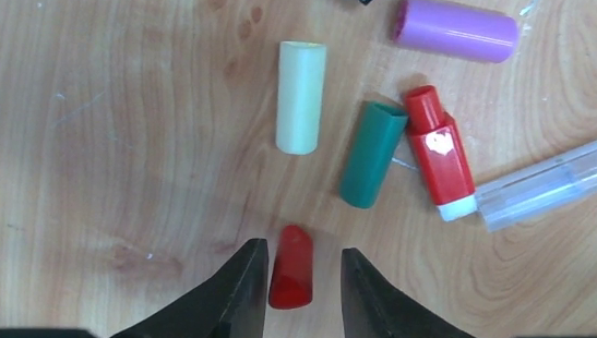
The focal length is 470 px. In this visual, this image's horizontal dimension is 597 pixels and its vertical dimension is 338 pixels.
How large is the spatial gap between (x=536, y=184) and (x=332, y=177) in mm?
62

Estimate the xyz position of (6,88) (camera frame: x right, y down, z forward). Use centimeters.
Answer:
(-8.8, -2.4, 14.3)

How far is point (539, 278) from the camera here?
6.30 inches

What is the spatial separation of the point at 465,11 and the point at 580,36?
0.036 m

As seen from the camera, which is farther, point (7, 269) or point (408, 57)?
point (7, 269)

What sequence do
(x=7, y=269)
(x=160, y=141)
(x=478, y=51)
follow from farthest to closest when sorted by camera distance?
(x=7, y=269) > (x=160, y=141) > (x=478, y=51)

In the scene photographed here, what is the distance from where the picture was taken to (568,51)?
13.3 centimetres

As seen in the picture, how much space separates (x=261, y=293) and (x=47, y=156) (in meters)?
0.082

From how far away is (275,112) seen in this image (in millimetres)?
142

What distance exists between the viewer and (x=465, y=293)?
0.163 m

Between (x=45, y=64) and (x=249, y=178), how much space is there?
6.8cm

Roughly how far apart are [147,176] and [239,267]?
5.3cm

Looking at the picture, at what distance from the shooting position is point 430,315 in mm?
87

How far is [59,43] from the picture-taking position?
0.137 m

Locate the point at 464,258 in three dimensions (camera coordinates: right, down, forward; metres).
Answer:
(0.057, 0.031, 0.158)

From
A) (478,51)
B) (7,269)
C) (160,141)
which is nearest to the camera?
(478,51)

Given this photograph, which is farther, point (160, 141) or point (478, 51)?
point (160, 141)

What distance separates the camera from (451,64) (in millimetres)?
135

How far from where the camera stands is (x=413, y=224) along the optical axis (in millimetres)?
154

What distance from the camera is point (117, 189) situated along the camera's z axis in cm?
15.4

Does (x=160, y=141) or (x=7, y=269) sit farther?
(x=7, y=269)

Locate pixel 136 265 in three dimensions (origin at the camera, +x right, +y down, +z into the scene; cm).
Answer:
(-5.7, 3.4, 16.4)
